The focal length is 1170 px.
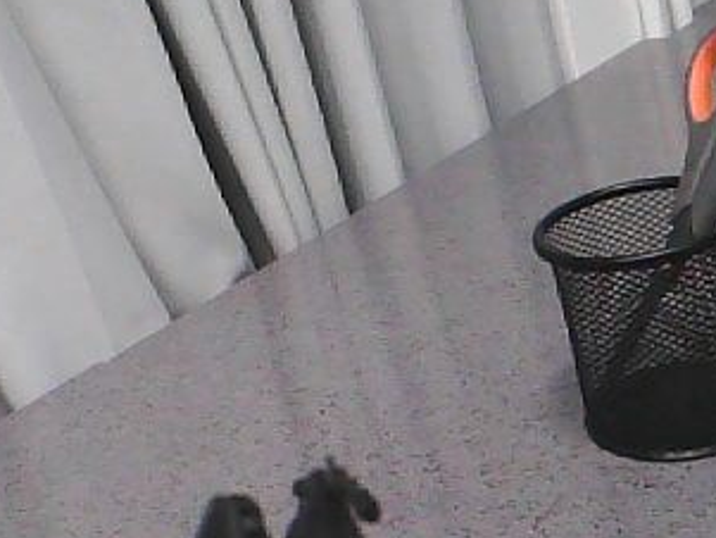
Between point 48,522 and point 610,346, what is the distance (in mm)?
290

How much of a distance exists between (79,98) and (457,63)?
0.36 metres

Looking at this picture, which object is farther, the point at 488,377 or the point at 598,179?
the point at 598,179

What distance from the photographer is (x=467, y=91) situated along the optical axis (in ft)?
3.35

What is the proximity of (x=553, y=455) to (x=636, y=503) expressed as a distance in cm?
5.3

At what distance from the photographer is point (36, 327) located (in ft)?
2.37

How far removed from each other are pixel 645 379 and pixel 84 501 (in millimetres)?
285

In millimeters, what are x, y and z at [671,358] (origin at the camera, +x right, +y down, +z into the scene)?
(129, 37, 495)

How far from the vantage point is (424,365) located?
0.64 m

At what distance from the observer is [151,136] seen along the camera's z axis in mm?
810

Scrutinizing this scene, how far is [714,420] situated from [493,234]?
1.004 ft

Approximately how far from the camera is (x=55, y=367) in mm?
736

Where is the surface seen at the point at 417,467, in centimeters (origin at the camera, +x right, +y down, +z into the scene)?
(2.7, 9.2, 54.8)

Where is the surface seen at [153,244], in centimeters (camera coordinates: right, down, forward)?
(-14.6, -1.8, 82.5)

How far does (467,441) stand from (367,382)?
0.10 m

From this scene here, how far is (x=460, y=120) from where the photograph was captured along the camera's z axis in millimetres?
1025

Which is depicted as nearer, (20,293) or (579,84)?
(20,293)

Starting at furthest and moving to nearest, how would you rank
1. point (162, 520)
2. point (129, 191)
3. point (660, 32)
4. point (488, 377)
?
point (660, 32) > point (129, 191) > point (488, 377) > point (162, 520)

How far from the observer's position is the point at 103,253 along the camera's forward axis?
0.75 metres

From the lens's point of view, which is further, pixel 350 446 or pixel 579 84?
pixel 579 84

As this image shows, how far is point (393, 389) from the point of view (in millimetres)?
625

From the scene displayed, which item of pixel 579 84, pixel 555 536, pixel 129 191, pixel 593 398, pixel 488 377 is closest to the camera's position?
pixel 555 536

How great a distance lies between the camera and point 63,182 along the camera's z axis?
721 mm
